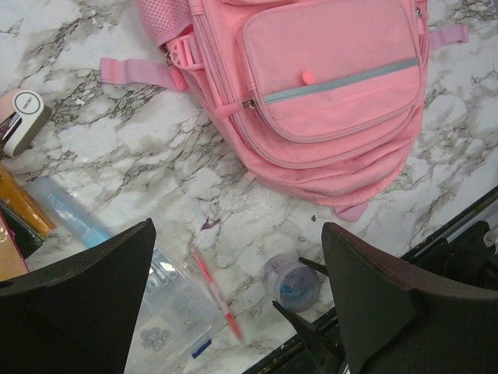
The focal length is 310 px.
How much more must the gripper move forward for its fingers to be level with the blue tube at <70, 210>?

Around 4 inches to go.

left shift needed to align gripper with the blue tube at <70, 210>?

Yes

